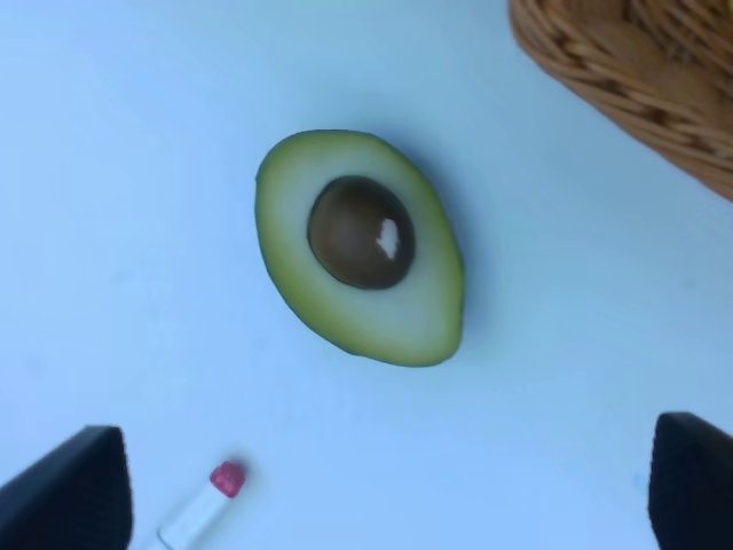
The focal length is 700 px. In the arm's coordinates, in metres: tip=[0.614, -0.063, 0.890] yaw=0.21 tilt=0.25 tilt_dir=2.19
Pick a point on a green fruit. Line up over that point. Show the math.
Green fruit: pixel (362, 254)
Spot straight below the gripper: (401, 298)
Gap right in the image ≈ -0.014 m
Gap up in the image ≈ 0.017 m
Image right, in the arm's axes = (cos(yaw), sin(yaw)) = (cos(0.21), sin(0.21)) = (0.978, 0.208)
Image up, in the arm's axes = (-sin(yaw), cos(yaw)) = (-0.208, 0.978)
Move = gap right * image right + gap up * image up = -0.014 * (0.978, 0.208) + 0.017 * (-0.208, 0.978) = (-0.017, 0.014) m
Target = tip + move = (0.614, -0.063) + (-0.017, 0.014) = (0.597, -0.049) m
Length of the move = sqrt((-0.017)^2 + 0.014^2) = 0.022 m
Lined up already (within 0.02 m)? 0.022 >= 0.02, so no
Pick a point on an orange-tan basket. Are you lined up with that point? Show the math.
Orange-tan basket: pixel (662, 94)
Spot straight below the gripper: (401, 298)
Gap right in the image ≈ 0.076 m
Gap up in the image ≈ 0.069 m
Image right, in the arm's axes = (cos(yaw), sin(yaw)) = (cos(0.21), sin(0.21)) = (0.978, 0.208)
Image up, in the arm's axes = (-sin(yaw), cos(yaw)) = (-0.208, 0.978)
Move = gap right * image right + gap up * image up = 0.076 * (0.978, 0.208) + 0.069 * (-0.208, 0.978) = (0.060, 0.083) m
Target = tip + move = (0.614, -0.063) + (0.060, 0.083) = (0.674, 0.020) m
Length of the move = sqrt(0.060^2 + 0.083^2) = 0.102 m
Lined up (within 0.02 m)? 0.102 >= 0.02, so no
